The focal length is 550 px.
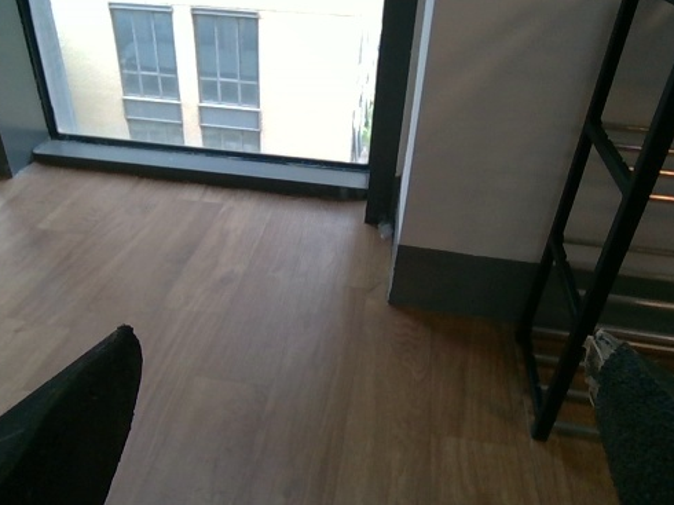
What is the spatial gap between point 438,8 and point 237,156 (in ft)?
2.502

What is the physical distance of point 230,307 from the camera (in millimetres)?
871

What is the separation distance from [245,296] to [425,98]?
0.424m

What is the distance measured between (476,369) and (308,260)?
0.346 metres

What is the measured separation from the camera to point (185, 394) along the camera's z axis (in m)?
0.733

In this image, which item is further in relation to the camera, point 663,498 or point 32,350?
point 32,350

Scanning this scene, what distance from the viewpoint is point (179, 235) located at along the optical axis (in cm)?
102.5

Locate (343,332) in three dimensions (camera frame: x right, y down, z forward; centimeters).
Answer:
(0.8, 12.0, 83.7)

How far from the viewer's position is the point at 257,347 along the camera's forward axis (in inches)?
31.72

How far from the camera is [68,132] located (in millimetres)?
1394

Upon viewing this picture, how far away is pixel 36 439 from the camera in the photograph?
6.8 centimetres

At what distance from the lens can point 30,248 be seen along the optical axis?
97.1cm

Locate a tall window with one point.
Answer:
(200,18)

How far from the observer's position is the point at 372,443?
2.250ft

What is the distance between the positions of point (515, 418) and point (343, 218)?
1.724 feet

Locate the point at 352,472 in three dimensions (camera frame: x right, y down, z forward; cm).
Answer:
(1.8, 25.8, 65.6)

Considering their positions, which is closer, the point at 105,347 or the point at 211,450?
the point at 105,347

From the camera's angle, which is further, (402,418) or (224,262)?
(224,262)
